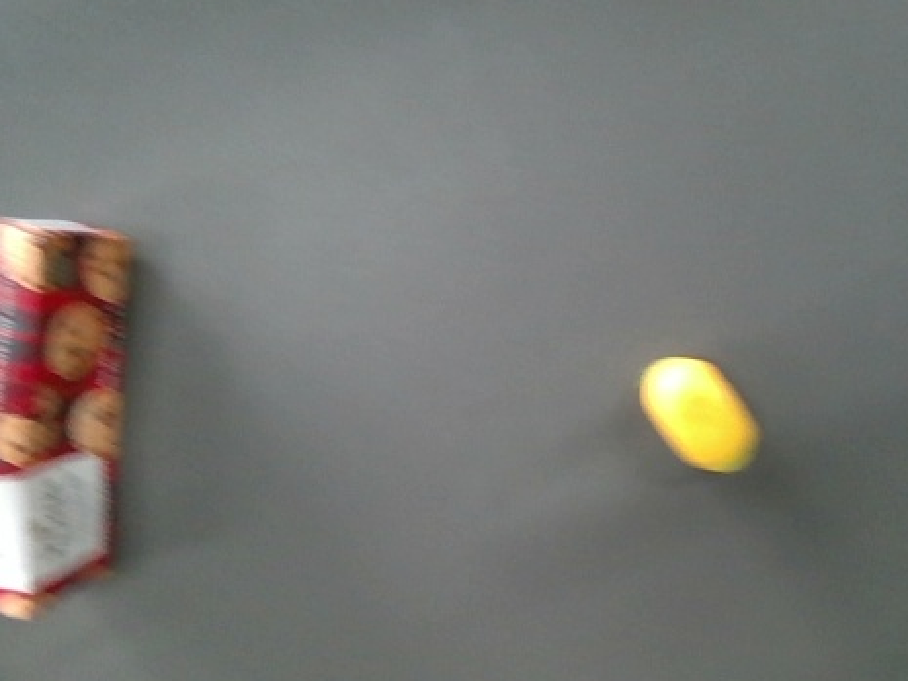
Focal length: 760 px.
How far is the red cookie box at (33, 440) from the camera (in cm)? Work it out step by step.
Real size ≈ 25.2 cm
Endpoints: (25, 618), (44, 220)
Apparent size = √((44 − 25)² + (618 − 220)²) = 398 px
Distance from the camera = focal length × real size / apparent size = 760 × 25.2 / 398 = 48.1 cm
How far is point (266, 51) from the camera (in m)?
0.47
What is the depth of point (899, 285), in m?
0.51
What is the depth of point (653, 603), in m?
0.56
